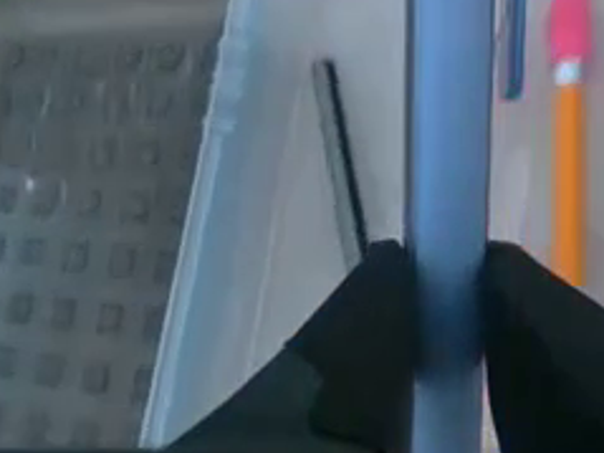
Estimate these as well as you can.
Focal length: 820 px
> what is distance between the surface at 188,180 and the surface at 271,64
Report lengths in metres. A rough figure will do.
Roughly 0.04 meters
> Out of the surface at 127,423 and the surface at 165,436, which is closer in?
The surface at 165,436
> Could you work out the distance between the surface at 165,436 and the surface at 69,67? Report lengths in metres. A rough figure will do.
Roughly 0.14 meters
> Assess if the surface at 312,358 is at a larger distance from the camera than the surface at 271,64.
No
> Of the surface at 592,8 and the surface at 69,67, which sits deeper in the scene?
The surface at 69,67
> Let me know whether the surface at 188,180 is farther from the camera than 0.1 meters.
Yes
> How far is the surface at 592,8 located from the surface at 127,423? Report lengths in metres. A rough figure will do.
Roughly 0.17 meters
